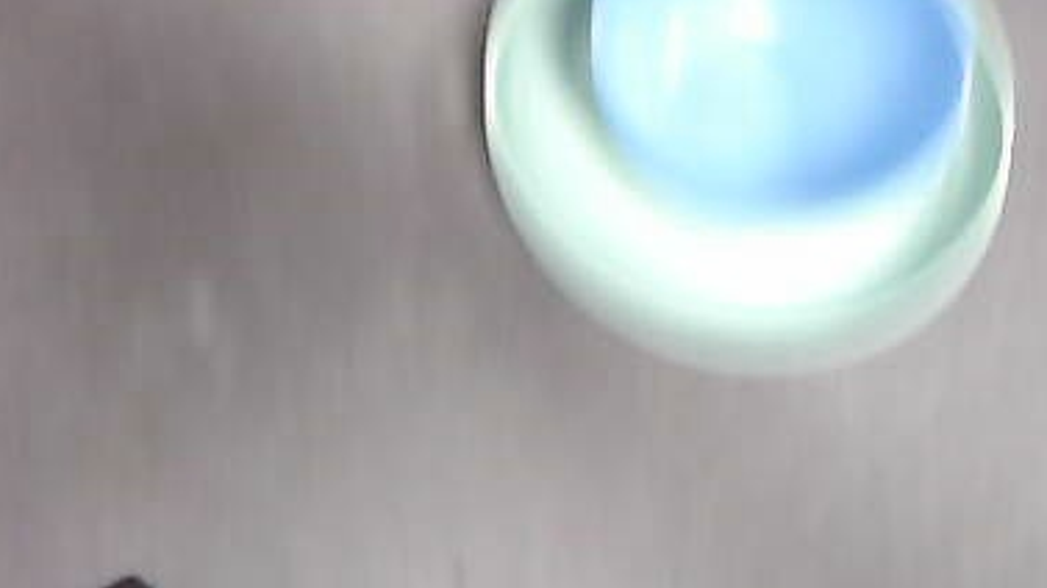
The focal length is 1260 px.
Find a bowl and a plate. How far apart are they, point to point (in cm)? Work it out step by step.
Bowl: at (776, 40), depth: about 49.0 cm
Plate: at (637, 231), depth: about 46.5 cm
Gap across the image: about 9.3 cm
Depth gap = 49.0 - 46.5 = 2.5 cm
Straight-line distance = sqrt(gap across the image^2 + depth gap^2) = sqrt(9.3^2 + 2.5^2) = 9.6 cm
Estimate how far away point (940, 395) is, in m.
0.470
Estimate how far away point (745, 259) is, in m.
0.470
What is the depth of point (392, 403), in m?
0.445
